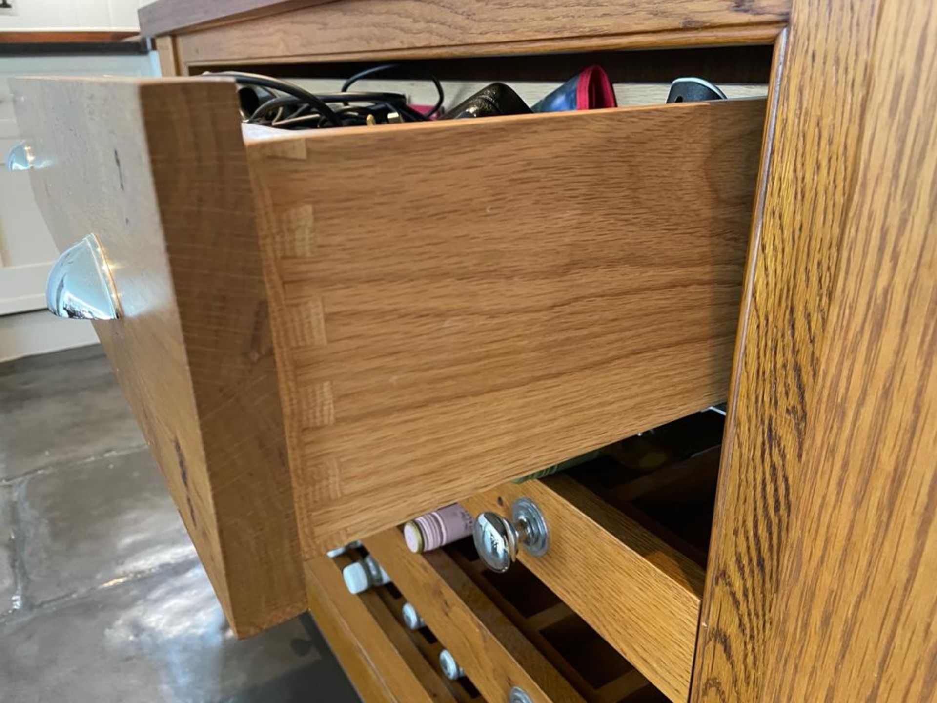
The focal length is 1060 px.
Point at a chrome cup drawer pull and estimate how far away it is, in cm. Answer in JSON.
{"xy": [82, 284], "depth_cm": 55.5}
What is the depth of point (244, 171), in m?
0.443
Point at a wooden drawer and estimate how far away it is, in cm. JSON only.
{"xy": [391, 298], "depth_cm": 48.9}
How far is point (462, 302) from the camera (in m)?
0.510
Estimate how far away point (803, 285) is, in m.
0.533
